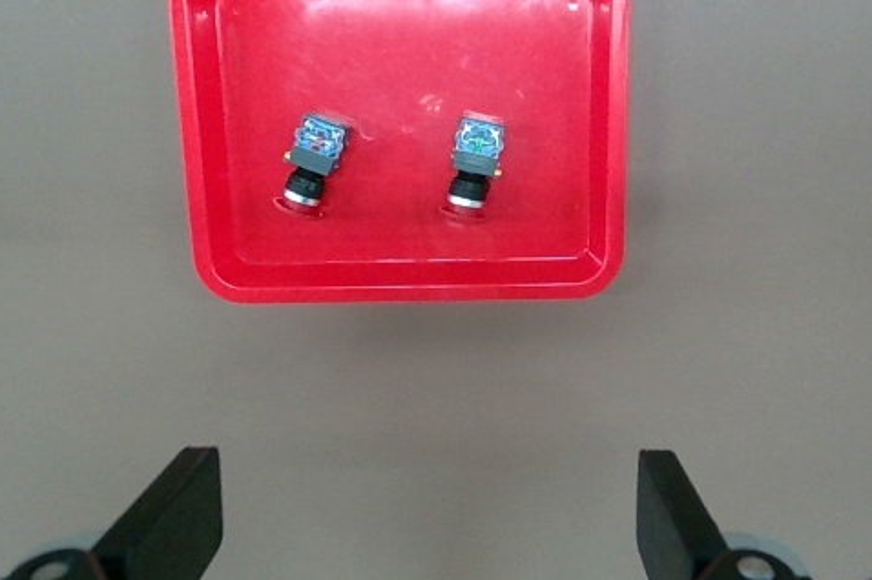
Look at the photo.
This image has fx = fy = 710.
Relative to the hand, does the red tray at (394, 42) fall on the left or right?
Left.
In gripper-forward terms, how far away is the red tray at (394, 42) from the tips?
About 38.8 cm.
